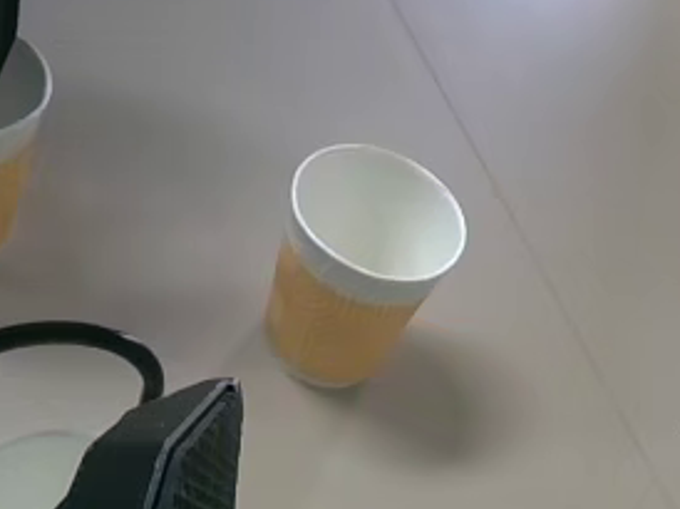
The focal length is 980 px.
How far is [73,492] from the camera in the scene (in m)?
0.077

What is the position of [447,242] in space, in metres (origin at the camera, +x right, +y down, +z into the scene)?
(0.044, -0.005, 0.397)

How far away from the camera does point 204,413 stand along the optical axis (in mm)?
91

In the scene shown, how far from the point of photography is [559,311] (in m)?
0.507

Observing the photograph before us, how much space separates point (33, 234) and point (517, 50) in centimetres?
38.2

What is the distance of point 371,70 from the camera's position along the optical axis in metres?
0.604

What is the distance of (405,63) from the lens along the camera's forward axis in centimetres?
62.4

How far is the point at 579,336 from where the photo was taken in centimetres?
49.9

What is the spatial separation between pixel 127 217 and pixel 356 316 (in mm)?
131

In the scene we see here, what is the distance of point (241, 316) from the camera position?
0.439 meters

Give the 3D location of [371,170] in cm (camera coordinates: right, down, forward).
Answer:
(1.4, -3.5, 41.6)

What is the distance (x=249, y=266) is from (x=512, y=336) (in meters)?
0.135

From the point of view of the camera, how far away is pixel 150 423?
3.44 inches

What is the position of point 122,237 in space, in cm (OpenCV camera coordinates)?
(-9.8, -0.8, 44.6)

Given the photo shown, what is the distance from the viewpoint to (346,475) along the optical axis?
39.9cm
